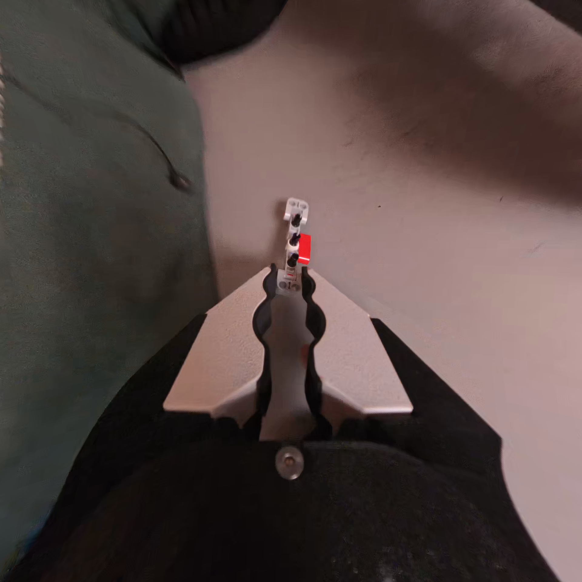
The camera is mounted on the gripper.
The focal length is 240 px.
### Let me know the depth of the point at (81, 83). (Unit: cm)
Approximately 18.0 cm.

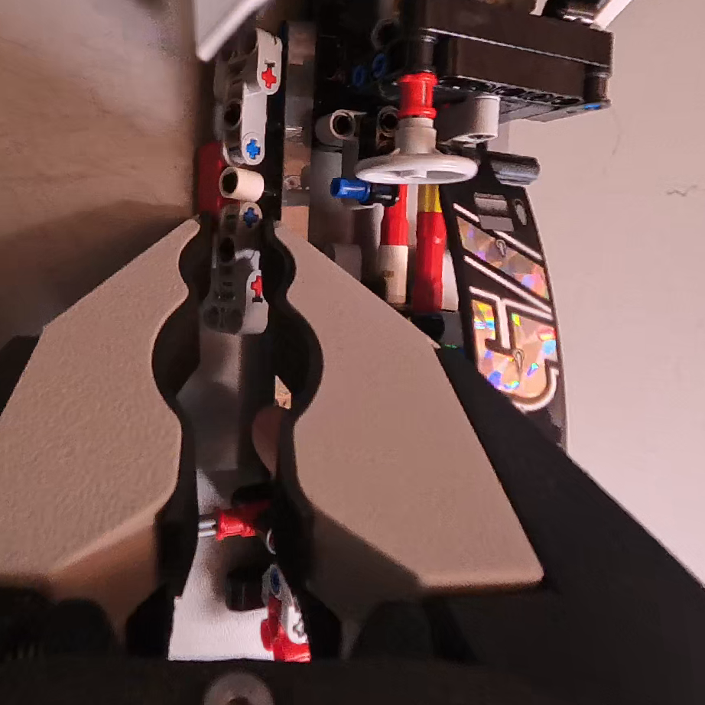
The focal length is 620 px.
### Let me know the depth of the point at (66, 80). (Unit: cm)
Approximately 12.9 cm.

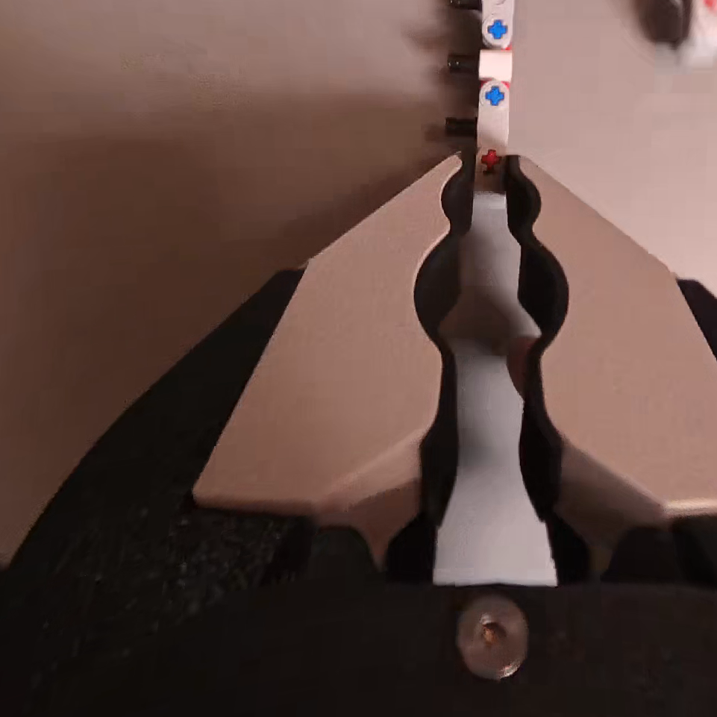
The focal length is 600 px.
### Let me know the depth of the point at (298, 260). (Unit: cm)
Approximately 16.5 cm.

